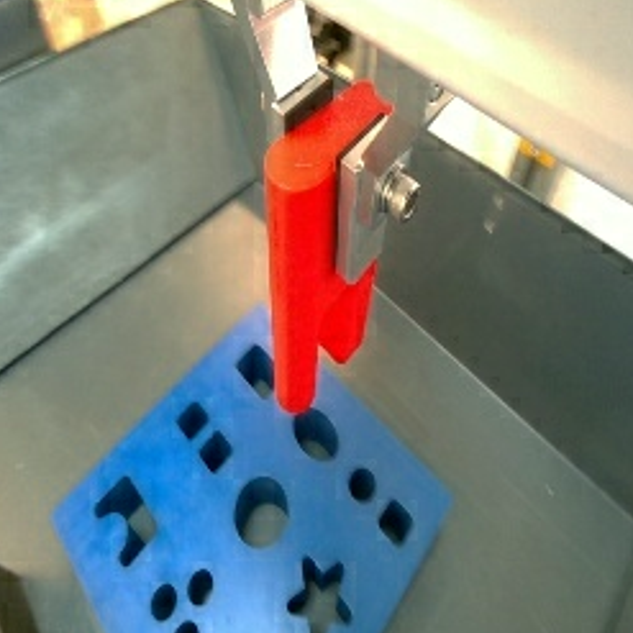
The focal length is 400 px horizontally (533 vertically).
> How much is the distance from the point at 393,293 to the point at 585,306? I need it in cm. Answer in a sentence.
The point at 393,293 and the point at 585,306 sit about 19.5 cm from each other.
> Point to any block, then give the depth in cm.
257,513, 35.7 cm
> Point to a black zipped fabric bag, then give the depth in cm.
This image doesn't seem to have a black zipped fabric bag in it.
> Estimate how far from the lens the point at 98,265 is. I need it in cm. Answer in a sentence.
From the lens, the point at 98,265 is about 47.9 cm away.
